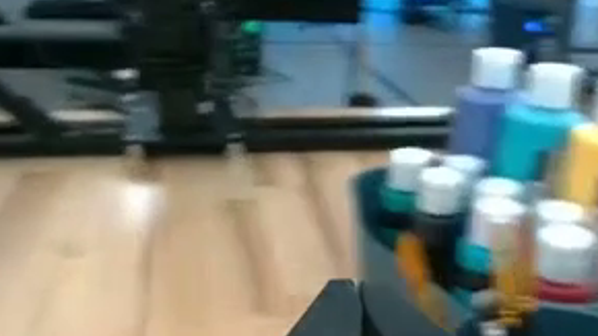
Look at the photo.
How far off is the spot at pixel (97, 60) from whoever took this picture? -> 108.0 centimeters.
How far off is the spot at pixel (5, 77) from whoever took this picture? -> 106.5 centimeters.
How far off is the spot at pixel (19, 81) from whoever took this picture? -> 107.2 centimeters.
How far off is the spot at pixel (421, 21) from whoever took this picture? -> 574.4 centimeters.
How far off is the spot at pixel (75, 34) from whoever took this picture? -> 105.8 centimeters.
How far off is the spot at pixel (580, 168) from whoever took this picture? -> 37.2 centimeters.
